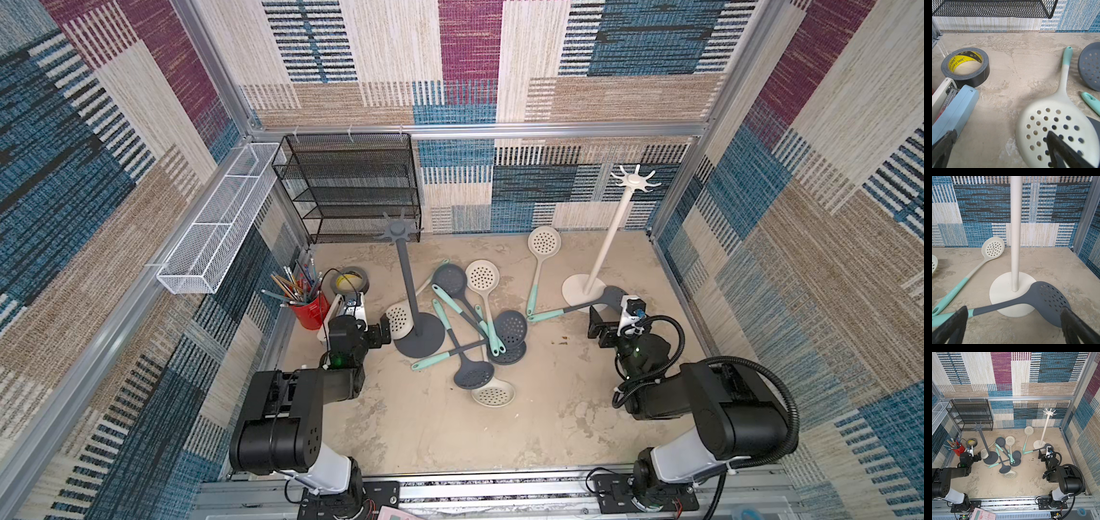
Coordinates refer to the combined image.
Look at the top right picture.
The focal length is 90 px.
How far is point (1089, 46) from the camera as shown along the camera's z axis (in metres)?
0.23

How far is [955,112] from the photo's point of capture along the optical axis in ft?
0.41

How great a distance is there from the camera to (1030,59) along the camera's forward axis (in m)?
0.26

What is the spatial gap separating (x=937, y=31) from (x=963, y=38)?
4.57 inches

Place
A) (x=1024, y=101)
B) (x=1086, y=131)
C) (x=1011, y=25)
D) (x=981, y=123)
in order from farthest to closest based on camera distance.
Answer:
(x=1011, y=25), (x=1024, y=101), (x=981, y=123), (x=1086, y=131)

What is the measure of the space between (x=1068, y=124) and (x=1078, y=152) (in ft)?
0.09

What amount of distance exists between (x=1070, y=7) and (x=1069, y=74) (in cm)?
25.3

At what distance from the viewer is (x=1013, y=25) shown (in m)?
0.35

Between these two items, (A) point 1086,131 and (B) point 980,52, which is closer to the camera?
(A) point 1086,131

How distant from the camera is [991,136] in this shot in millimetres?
146

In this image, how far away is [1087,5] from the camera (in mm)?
358

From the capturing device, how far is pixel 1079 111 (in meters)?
0.14

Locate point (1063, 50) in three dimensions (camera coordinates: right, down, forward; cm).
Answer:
(13.6, -9.3, 30.3)

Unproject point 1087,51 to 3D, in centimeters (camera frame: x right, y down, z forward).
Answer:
(14.8, -6.5, 22.6)

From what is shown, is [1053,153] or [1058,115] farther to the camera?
[1058,115]

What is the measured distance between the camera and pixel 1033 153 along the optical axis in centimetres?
12.4

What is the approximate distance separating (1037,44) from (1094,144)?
26.2 centimetres
